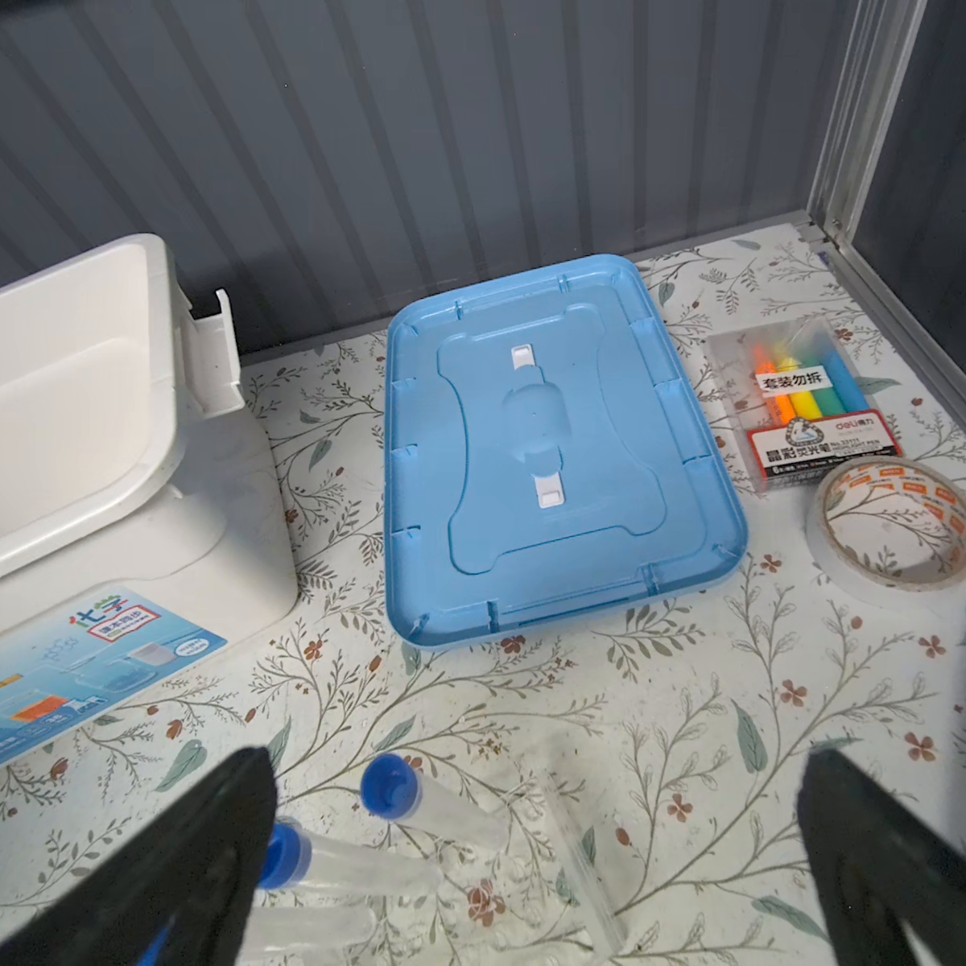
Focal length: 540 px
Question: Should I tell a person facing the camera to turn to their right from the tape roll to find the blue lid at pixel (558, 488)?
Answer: Yes

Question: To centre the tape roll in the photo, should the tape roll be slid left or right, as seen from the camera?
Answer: Left

